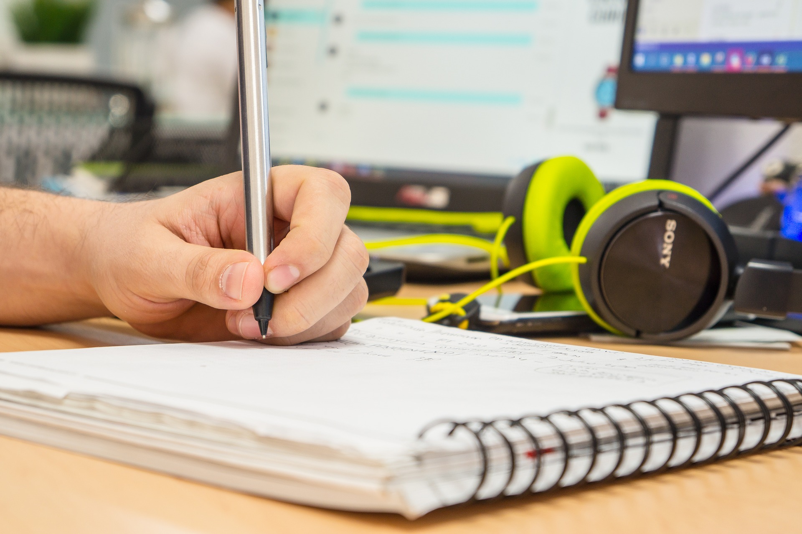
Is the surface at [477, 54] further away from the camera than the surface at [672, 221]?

Yes

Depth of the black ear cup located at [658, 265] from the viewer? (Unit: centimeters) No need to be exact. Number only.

54

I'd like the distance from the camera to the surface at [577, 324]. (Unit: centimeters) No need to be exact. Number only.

57

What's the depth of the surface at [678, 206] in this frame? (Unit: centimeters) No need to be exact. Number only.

53

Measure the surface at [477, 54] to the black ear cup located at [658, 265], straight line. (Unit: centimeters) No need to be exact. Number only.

31

